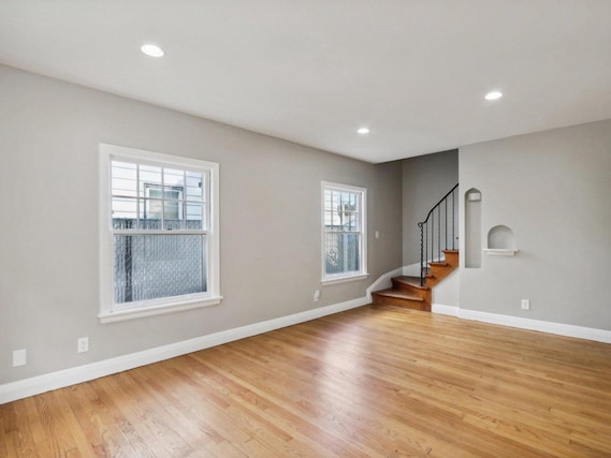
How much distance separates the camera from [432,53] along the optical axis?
242 cm

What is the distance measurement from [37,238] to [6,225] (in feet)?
0.69

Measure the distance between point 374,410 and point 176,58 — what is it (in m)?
3.01

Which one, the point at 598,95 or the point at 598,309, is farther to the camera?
the point at 598,309

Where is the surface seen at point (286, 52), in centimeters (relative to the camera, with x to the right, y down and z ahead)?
(-14, -129, 246)

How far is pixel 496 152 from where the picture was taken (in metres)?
4.68

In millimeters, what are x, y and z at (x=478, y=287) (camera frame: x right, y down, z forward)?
(2542, 867, 4841)

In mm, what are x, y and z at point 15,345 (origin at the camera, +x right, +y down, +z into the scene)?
(-2279, 922, 2735)

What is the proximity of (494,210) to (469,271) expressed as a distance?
37.8 inches

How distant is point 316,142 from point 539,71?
280 cm

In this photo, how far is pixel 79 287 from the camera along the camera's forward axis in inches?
120

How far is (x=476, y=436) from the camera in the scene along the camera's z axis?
83.1 inches

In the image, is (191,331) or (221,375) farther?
(191,331)

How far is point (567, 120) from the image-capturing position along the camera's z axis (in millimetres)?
3845

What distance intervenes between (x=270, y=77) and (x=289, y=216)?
225 centimetres

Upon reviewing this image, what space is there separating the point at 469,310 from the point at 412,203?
8.49 feet

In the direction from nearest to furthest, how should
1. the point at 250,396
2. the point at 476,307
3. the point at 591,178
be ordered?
the point at 250,396 < the point at 591,178 < the point at 476,307

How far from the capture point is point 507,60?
8.23 ft

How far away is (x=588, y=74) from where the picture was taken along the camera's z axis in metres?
2.71

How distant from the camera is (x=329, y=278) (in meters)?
5.48

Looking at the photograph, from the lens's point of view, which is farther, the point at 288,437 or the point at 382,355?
the point at 382,355

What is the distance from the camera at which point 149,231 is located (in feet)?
11.5

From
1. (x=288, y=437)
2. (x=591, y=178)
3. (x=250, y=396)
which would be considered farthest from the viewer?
(x=591, y=178)
